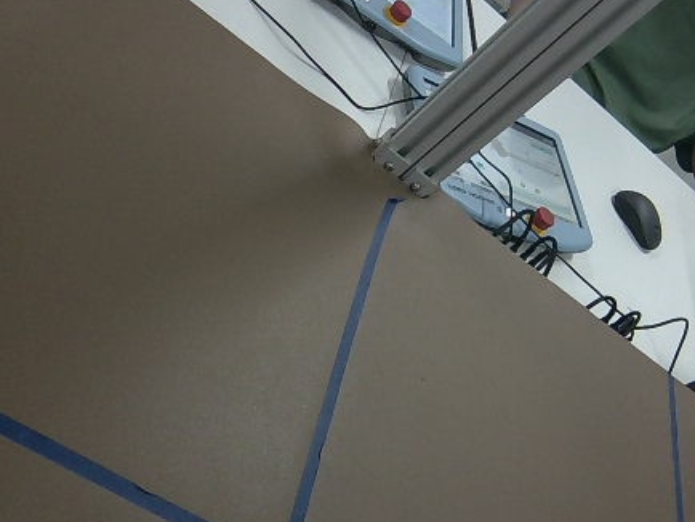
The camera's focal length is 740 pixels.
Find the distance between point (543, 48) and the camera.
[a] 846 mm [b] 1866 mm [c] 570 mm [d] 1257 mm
[c]
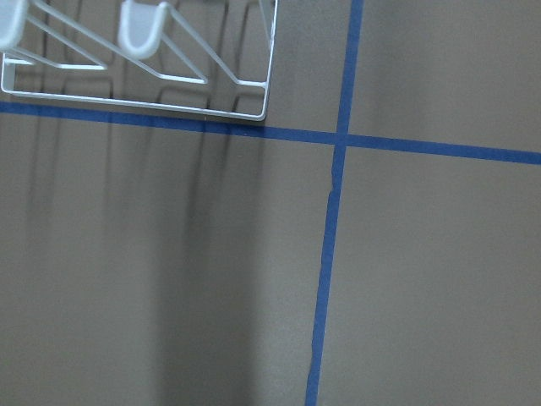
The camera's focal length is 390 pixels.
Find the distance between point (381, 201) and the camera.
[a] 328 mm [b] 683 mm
[a]
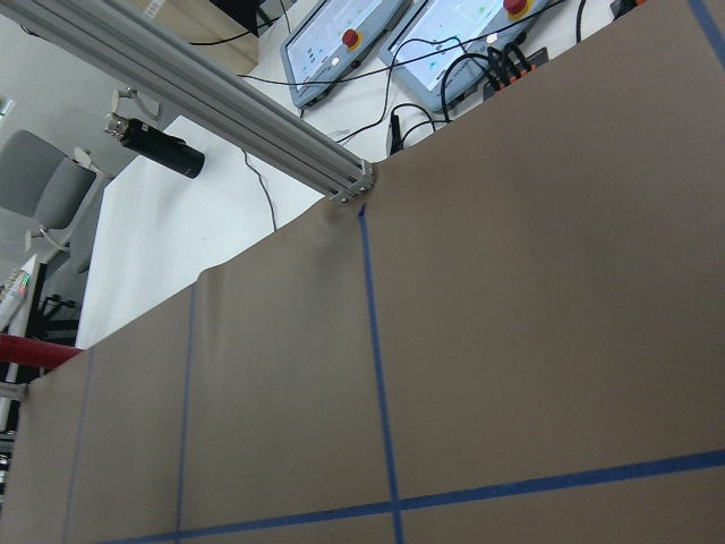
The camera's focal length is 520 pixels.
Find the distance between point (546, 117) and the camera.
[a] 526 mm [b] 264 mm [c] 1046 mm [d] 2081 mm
[a]
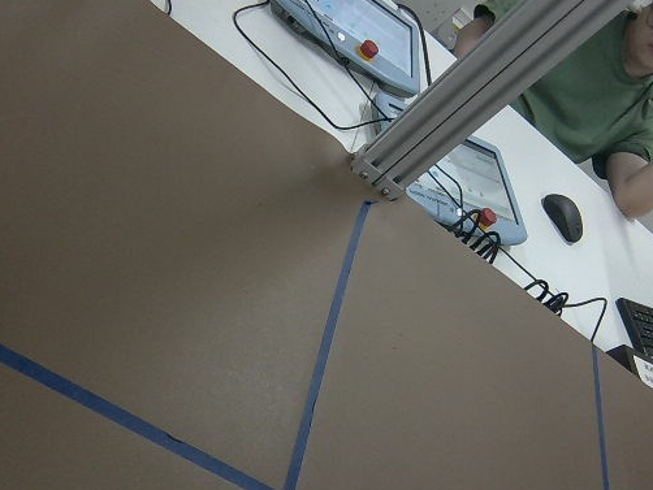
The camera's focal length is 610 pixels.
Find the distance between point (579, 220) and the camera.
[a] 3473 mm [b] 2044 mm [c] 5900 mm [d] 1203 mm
[d]
